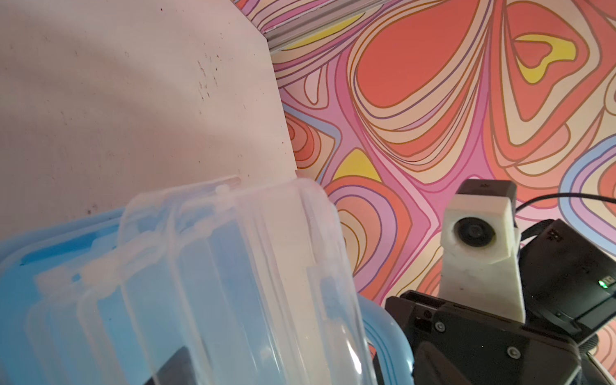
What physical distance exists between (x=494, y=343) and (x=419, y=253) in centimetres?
51.4

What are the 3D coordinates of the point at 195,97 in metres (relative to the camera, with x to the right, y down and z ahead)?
(-0.131, -0.104, 0.325)

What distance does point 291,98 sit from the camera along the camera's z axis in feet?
2.327

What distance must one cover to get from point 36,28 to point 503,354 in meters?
0.339

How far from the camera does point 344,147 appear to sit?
26.73 inches

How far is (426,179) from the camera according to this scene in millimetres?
632

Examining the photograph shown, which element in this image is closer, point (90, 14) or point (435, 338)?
point (435, 338)

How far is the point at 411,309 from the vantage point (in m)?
0.184

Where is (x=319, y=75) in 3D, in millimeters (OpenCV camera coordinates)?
(27, -265, 685)

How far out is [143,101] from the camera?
24.6cm

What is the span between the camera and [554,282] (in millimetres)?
191

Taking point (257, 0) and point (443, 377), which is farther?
point (257, 0)

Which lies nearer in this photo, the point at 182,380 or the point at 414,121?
the point at 182,380

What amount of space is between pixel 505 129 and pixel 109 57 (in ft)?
2.220

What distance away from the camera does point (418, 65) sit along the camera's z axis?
0.623 meters

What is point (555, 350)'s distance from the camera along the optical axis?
14.2 cm

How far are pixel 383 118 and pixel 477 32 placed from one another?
0.777 feet
